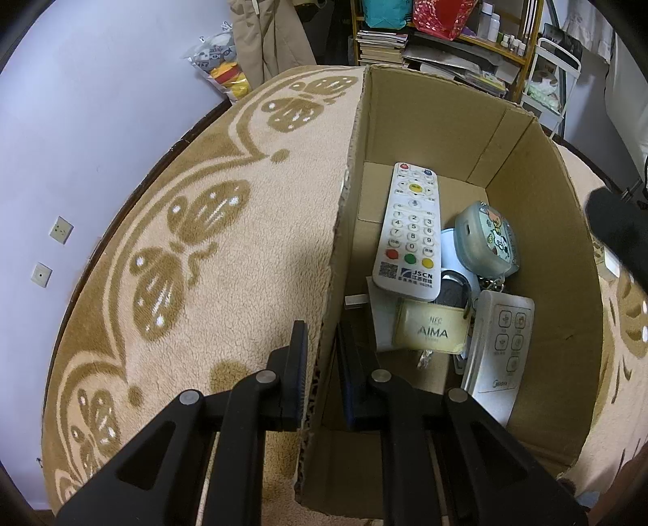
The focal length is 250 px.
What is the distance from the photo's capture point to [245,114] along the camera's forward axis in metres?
0.330

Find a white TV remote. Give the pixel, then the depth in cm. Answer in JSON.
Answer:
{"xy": [409, 234], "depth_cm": 15.5}

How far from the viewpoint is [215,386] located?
0.172 meters

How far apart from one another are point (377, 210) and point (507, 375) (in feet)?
0.545

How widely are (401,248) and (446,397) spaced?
102 mm

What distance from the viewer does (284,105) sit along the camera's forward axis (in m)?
0.322

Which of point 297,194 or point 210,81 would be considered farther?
point 210,81

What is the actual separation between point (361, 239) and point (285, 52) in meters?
1.000

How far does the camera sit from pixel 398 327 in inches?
5.67

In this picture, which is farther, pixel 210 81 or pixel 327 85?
pixel 210 81

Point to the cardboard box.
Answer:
[539, 210]

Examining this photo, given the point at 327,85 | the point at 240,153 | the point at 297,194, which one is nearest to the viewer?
the point at 297,194

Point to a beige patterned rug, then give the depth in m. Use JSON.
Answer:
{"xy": [194, 242], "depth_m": 0.234}

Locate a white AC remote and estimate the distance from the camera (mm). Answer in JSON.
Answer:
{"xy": [500, 348], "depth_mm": 119}

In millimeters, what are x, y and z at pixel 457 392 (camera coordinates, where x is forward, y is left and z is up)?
(64, -44, -42)

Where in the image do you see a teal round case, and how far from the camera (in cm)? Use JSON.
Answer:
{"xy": [488, 240], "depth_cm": 13.8}

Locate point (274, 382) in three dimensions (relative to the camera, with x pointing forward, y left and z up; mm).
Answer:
(73, 15, -38)

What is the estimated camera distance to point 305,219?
0.732 ft

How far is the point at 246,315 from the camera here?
0.637 ft

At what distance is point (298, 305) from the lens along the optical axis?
0.630 ft

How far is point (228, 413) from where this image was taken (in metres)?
0.058

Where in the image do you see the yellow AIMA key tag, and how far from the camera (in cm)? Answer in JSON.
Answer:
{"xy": [431, 329], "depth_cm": 14.1}

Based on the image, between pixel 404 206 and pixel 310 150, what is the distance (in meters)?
0.144
